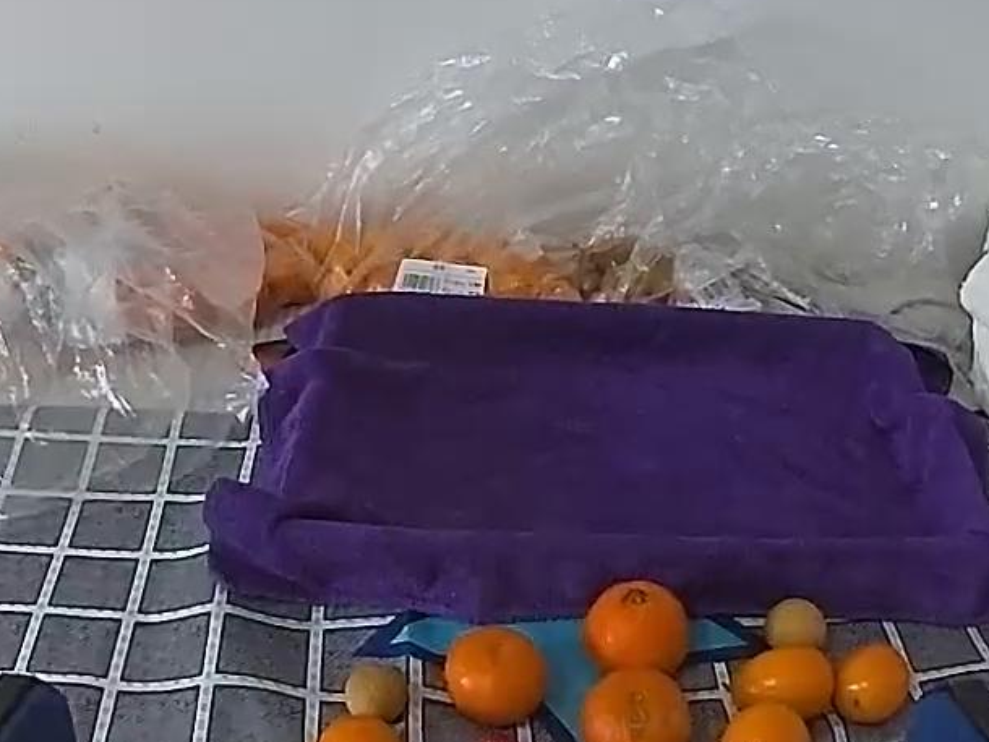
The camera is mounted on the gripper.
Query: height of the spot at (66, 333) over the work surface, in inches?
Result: 1.5 inches.
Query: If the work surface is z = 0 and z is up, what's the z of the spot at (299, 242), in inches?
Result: 1.0 inches.
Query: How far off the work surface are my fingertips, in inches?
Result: 8.3 inches.
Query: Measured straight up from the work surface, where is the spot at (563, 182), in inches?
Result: 2.5 inches.
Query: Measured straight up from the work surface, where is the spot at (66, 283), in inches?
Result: 2.2 inches.
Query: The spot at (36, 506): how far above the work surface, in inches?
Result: 0.0 inches.
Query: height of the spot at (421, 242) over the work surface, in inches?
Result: 1.3 inches.
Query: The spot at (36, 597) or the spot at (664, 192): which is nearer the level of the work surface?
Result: The spot at (36, 597).
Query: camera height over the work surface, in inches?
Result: 12.4 inches.
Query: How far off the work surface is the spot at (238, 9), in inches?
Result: 6.7 inches.
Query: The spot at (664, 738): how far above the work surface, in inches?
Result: 0.7 inches.
